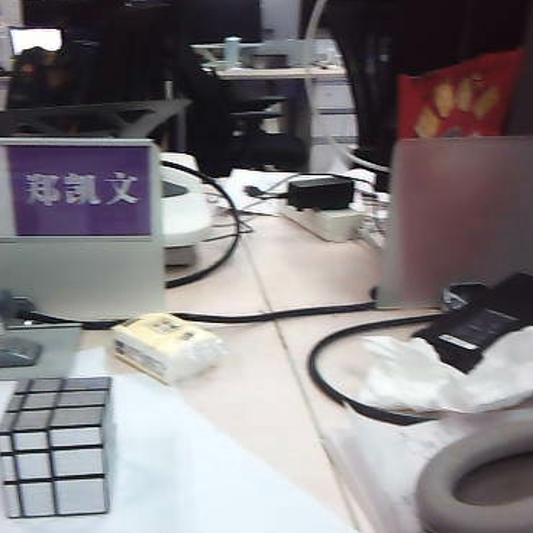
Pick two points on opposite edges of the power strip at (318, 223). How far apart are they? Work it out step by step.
Physical size ≈ 9.2 cm
Edges: (296, 222), (361, 226)
Size in pixels = √((361 − 296)² + (226 − 222)²) = 65 px
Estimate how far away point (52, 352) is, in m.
0.553
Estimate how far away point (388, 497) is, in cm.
38.2
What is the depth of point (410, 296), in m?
0.644
